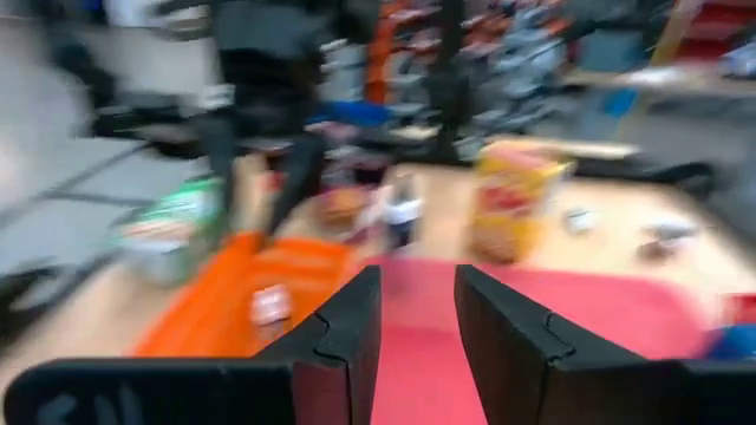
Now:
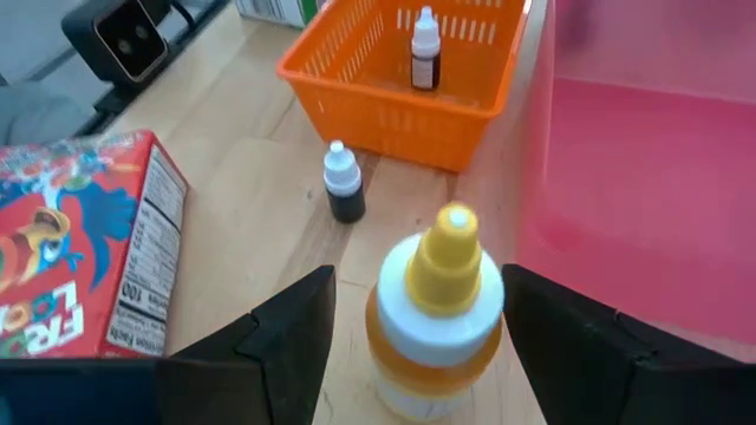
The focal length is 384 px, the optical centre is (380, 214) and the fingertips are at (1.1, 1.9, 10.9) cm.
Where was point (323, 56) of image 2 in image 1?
[169, 343]
